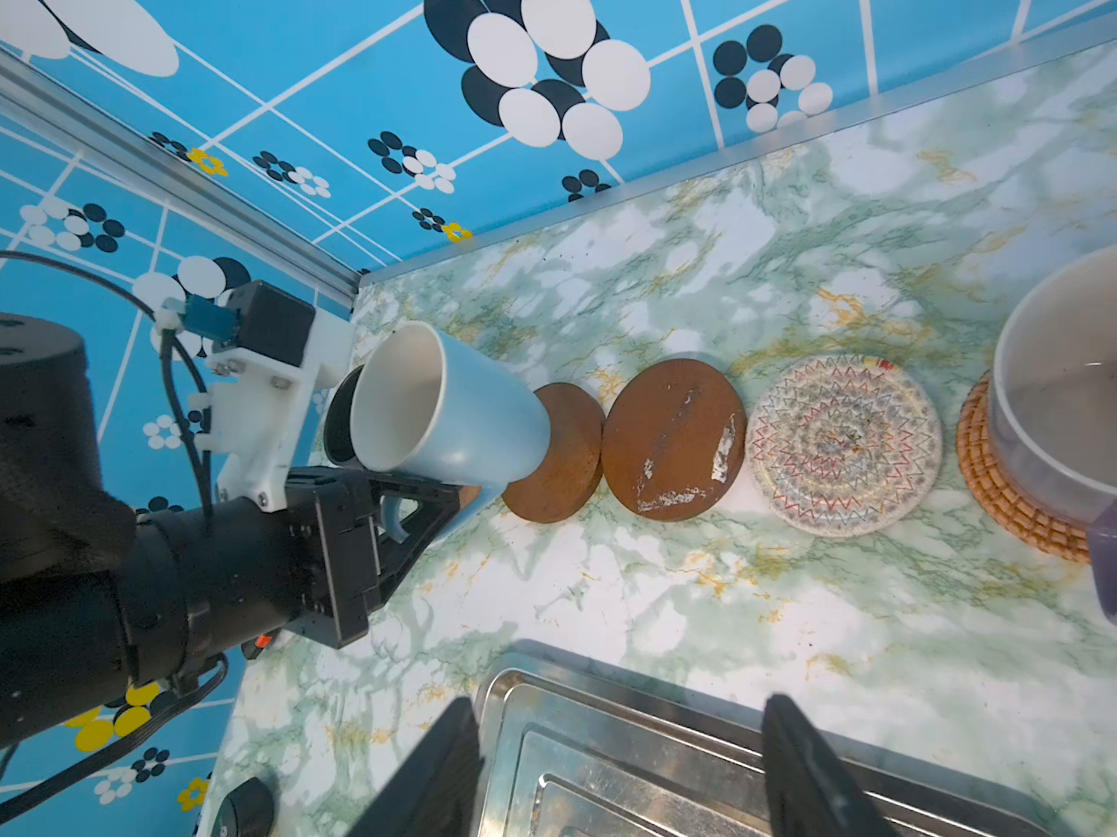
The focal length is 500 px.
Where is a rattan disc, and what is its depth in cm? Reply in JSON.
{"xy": [986, 473], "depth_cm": 25.2}
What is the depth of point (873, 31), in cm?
34.1
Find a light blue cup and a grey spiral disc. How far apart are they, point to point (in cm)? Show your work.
Light blue cup: at (451, 412), depth: about 26.9 cm
Grey spiral disc: at (841, 443), depth: about 29.1 cm
Difference in the image plane: about 21.9 cm
Depth difference = 29.1 - 26.9 = 2.2 cm
Straight-line distance = sqrt(difference in the image plane^2 + depth difference^2) = sqrt(21.9^2 + 2.2^2) = 22.0 cm
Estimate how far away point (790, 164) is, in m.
0.373
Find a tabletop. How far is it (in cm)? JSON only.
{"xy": [714, 621], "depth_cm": 30.7}
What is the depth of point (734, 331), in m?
0.358
